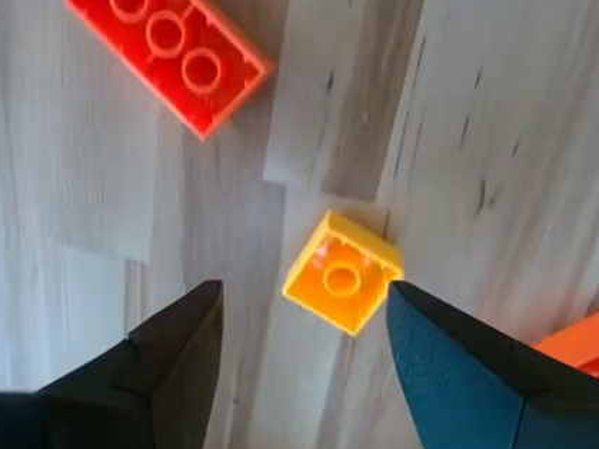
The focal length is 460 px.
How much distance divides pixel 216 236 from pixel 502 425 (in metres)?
0.140

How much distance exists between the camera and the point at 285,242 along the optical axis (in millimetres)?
187

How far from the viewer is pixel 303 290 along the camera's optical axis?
0.171 m

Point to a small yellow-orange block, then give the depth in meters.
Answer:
[342,272], 0.171 meters

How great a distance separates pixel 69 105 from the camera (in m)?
0.178

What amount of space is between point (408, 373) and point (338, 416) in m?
0.131

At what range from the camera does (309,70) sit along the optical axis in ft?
0.536

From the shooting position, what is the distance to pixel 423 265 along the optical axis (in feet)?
0.601

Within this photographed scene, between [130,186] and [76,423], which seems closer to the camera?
[76,423]

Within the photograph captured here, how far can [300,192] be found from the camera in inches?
7.05

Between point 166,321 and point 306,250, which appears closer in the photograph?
point 166,321

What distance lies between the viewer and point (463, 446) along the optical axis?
7.7cm

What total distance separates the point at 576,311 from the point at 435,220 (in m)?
0.065

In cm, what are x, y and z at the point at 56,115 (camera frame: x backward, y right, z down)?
(-18.0, -9.8, -4.4)

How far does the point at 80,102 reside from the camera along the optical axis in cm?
17.7

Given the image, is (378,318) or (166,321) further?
(378,318)

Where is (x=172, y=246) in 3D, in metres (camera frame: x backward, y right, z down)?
(-0.194, -0.054, 0.009)

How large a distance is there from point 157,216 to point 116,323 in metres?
0.061

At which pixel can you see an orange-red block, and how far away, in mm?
(172, 46), 147 mm
